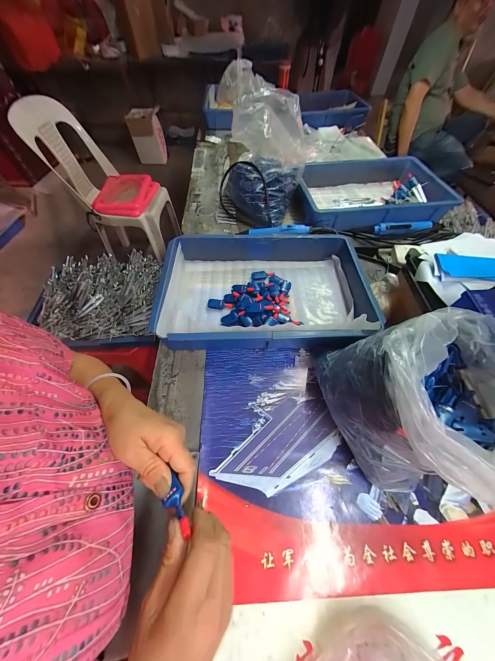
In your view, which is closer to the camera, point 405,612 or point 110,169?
point 405,612

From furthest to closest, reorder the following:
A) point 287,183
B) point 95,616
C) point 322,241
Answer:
point 287,183
point 322,241
point 95,616

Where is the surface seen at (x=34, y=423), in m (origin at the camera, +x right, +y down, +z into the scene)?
(-0.190, 0.083, 0.192)

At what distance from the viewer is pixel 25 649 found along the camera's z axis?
0.142 metres

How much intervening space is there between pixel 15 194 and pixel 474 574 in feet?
9.291

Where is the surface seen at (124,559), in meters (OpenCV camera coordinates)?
(-0.125, 0.232, 0.219)

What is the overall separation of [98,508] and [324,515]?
11.51 inches

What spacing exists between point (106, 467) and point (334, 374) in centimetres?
31.7

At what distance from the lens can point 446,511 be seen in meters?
0.313

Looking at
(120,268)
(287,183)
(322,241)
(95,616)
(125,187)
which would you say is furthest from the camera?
(125,187)

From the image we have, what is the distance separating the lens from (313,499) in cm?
32.3

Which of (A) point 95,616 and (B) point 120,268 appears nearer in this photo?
(A) point 95,616

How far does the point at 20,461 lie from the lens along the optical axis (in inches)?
6.90

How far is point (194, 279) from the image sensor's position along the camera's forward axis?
53.4cm

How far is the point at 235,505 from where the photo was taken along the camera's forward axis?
1.039 feet

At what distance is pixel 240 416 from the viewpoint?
0.381m

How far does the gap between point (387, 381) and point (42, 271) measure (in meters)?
2.062

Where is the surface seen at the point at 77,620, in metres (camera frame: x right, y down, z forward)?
(-0.133, 0.226, 0.168)

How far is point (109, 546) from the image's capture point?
0.208 m

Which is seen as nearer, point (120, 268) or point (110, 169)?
point (120, 268)

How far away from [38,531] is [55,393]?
118 mm

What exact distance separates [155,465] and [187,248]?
0.472 metres

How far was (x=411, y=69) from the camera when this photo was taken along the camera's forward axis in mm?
1136
